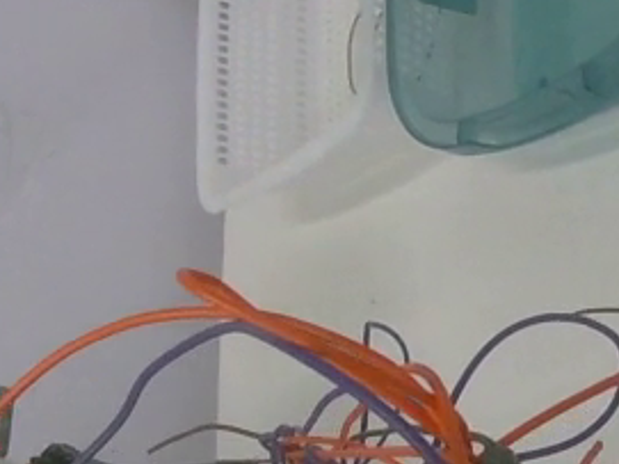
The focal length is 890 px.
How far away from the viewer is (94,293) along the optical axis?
1.003 metres

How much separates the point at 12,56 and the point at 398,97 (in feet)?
1.819

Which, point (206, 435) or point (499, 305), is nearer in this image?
point (499, 305)

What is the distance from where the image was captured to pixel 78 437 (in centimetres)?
96.3

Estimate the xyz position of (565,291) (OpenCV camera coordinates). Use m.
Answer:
(0.163, 0.035, 0.557)

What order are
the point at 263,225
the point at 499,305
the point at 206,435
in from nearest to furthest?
the point at 499,305 → the point at 263,225 → the point at 206,435

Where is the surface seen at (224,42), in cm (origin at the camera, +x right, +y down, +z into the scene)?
(-6.9, -16.7, 84.8)

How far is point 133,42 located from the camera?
108.4 cm

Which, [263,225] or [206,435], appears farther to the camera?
[206,435]

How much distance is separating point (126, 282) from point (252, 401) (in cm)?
21.4

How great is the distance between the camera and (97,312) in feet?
3.283

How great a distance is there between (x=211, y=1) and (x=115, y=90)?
0.247 meters

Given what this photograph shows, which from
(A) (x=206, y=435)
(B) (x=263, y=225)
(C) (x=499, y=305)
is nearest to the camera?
(C) (x=499, y=305)

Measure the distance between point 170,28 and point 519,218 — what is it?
2.053ft

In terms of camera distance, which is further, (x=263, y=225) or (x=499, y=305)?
(x=263, y=225)

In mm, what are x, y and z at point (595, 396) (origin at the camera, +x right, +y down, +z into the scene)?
(172, 97, 517)

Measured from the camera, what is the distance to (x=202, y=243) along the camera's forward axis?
3.530ft

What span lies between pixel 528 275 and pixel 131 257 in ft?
1.822

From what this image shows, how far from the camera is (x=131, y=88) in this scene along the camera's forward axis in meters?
1.072

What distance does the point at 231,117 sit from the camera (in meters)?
0.831

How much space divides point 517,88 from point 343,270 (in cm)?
24.2

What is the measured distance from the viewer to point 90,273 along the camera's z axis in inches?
39.57

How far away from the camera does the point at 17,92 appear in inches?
39.60
